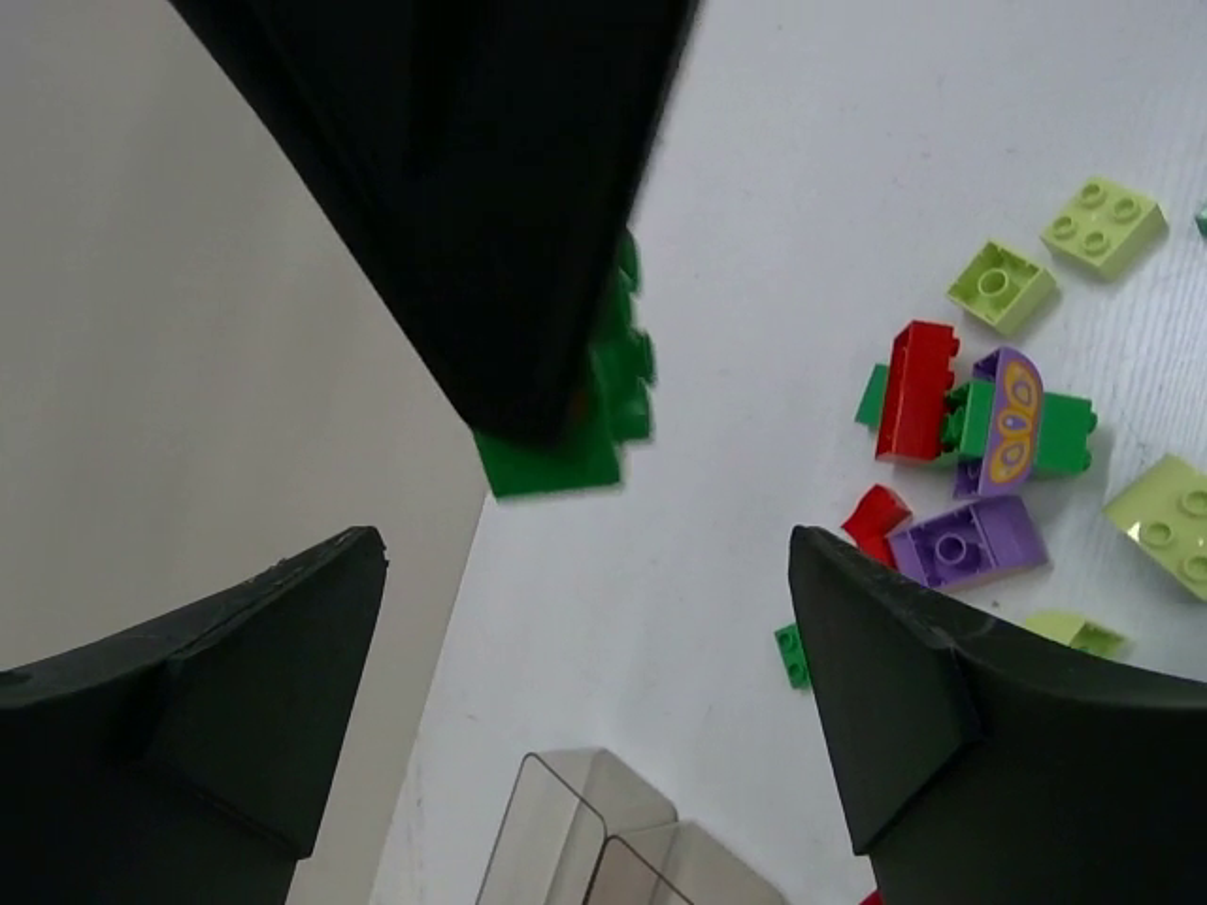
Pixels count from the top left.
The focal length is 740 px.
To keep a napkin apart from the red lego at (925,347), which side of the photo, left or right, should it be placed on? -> left
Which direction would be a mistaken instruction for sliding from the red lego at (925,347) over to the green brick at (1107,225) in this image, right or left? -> left
